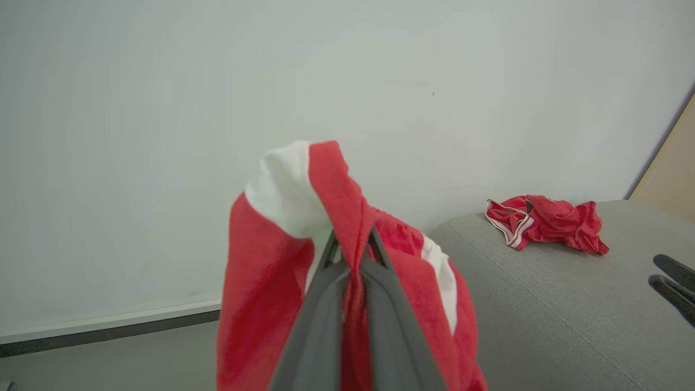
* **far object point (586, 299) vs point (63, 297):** Point (63, 297)
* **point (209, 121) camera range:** 46.5 cm
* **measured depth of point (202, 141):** 47.5 cm
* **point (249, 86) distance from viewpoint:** 46.2 cm
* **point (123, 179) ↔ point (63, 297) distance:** 30.0 cm
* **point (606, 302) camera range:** 42.7 cm
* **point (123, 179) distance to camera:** 45.4 cm
